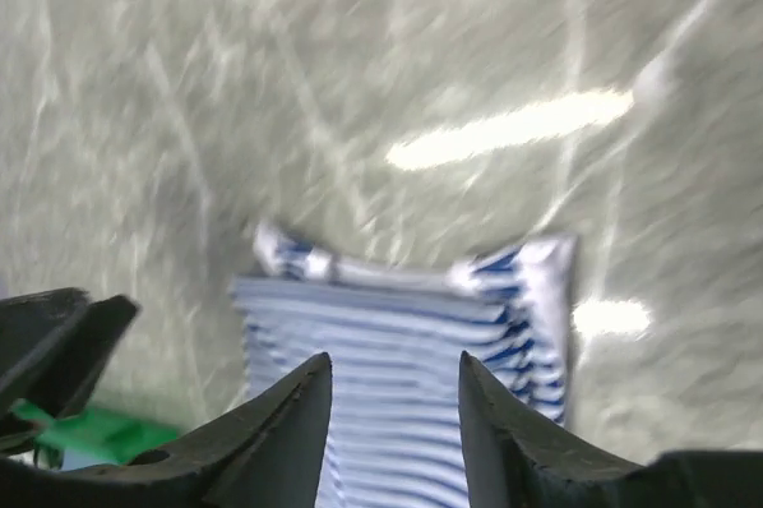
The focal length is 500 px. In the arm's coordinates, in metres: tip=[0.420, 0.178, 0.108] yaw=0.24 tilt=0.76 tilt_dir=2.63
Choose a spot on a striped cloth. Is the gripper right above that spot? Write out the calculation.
Striped cloth: pixel (393, 497)
Where the gripper would land: (518, 282)
Gap right in the image ≈ -0.072 m
Gap up in the image ≈ -0.159 m
Image right, in the arm's axes = (cos(yaw), sin(yaw)) = (cos(0.24), sin(0.24)) = (0.971, 0.238)
Image up, in the arm's axes = (-sin(yaw), cos(yaw)) = (-0.238, 0.971)
Move = gap right × image right + gap up × image up = -0.072 × (0.971, 0.238) + (-0.159) × (-0.238, 0.971) = (-0.032, -0.172) m
New position = tip + move = (0.420, 0.178) + (-0.032, -0.172) = (0.388, 0.006) m
Distance to move = √((-0.032)² + (-0.172)²) = 0.175 m
Lined up (within 0.02 m)? 0.175 ≥ 0.02, so no
